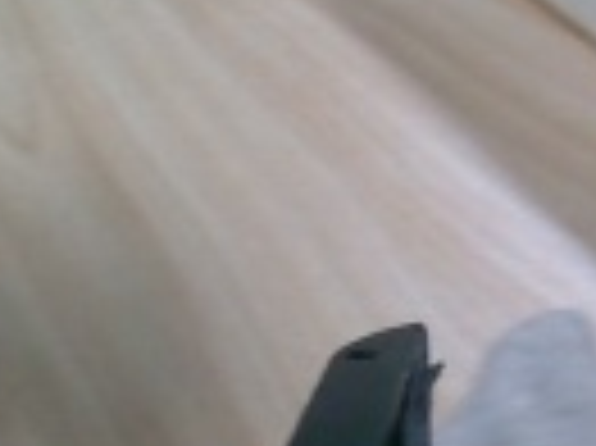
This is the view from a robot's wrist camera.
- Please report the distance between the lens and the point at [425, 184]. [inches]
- about 8.6 in
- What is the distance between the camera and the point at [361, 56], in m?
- about 0.252 m
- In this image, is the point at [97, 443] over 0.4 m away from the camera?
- no
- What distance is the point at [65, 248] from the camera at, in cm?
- about 23.2 cm
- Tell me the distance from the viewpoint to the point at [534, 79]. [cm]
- about 23.1 cm
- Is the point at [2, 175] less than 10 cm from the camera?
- no
